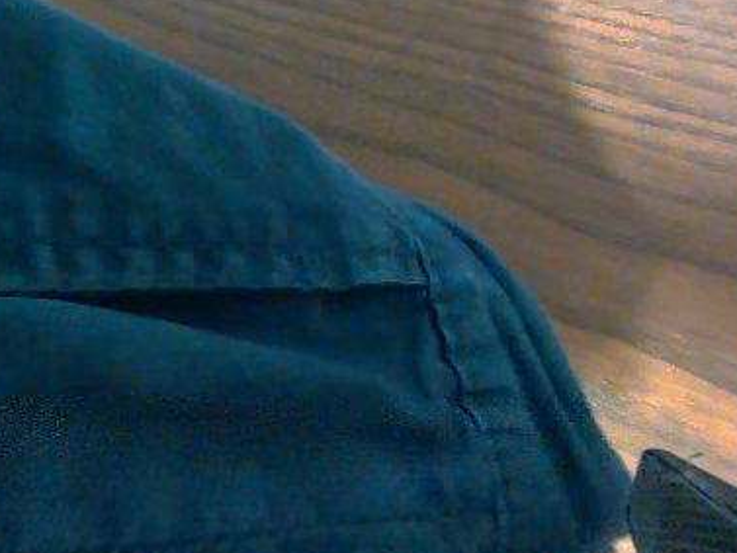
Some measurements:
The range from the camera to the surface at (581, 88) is 20cm.
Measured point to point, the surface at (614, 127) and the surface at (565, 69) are 2cm apart.
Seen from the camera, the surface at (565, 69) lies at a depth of 20cm.
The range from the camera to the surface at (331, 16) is 21cm.
